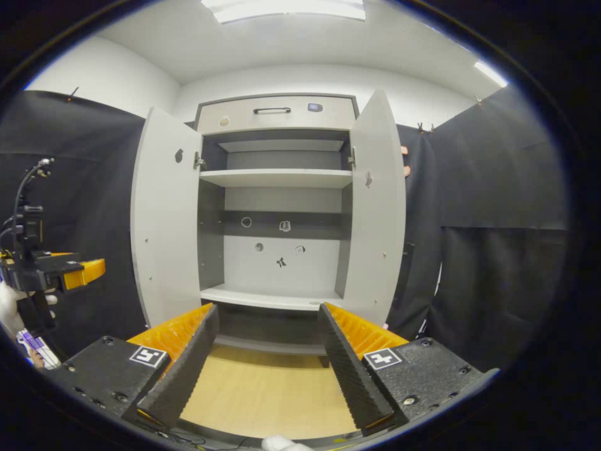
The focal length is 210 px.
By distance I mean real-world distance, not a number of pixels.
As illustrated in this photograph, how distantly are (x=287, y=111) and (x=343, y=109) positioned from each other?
15.9 centimetres

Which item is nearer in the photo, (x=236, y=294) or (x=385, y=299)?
(x=385, y=299)

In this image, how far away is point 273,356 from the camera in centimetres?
54.4

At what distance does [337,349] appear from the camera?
0.09 m

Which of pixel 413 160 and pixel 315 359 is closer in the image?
pixel 315 359

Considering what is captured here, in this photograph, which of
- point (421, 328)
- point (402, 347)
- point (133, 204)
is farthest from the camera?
point (421, 328)

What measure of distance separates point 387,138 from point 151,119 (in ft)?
1.31

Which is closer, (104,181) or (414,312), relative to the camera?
(104,181)

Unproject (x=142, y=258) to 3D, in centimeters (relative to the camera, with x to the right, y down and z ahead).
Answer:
(-27.3, 6.5, 26.6)

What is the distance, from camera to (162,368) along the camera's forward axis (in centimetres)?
4.5

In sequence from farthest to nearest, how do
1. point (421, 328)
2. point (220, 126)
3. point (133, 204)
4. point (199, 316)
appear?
point (421, 328) > point (220, 126) > point (133, 204) > point (199, 316)

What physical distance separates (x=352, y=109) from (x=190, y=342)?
0.62 meters

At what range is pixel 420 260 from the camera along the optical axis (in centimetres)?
117.1

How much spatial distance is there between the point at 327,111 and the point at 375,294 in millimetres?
510

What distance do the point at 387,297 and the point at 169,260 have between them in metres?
0.42

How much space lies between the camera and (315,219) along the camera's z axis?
0.78 m

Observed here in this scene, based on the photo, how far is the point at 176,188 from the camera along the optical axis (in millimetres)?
376

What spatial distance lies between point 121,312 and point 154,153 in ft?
3.65

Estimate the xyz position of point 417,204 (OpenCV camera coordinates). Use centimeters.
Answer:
(79.4, -16.1, 118.4)

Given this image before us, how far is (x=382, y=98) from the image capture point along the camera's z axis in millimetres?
233

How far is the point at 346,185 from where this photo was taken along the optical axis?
641 mm

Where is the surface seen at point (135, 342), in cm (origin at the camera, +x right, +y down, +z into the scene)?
(-7.9, 6.8, 5.7)

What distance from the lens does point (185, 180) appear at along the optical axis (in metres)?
0.41
